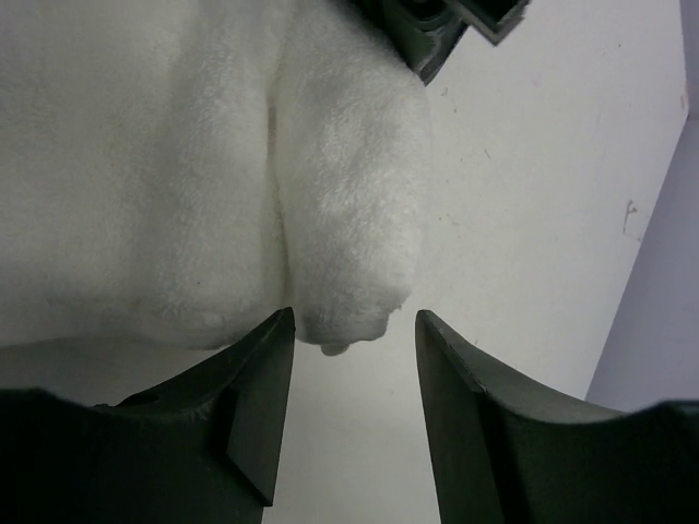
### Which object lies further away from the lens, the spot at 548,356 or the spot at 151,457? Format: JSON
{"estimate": "spot at 548,356"}

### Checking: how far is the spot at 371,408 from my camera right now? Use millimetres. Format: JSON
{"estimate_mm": 263}

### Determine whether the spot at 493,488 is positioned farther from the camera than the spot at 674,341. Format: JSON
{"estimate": false}

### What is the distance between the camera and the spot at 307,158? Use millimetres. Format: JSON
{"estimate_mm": 149}

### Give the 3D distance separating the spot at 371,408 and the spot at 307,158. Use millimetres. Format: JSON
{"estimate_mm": 170}

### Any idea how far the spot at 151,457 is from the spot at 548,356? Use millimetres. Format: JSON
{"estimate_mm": 451}

